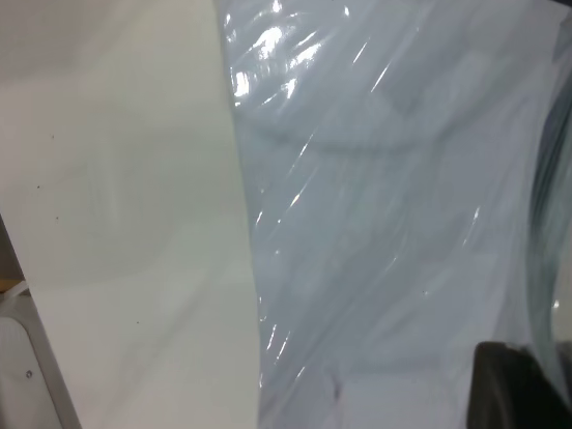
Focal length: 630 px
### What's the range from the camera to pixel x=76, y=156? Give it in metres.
0.396 m

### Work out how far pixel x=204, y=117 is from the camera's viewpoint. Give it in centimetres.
36.7 cm

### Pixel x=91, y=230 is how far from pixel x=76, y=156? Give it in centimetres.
5.0 cm

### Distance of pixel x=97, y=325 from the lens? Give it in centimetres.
37.0 cm

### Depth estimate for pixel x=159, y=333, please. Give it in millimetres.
355 mm

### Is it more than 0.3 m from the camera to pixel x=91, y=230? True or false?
true

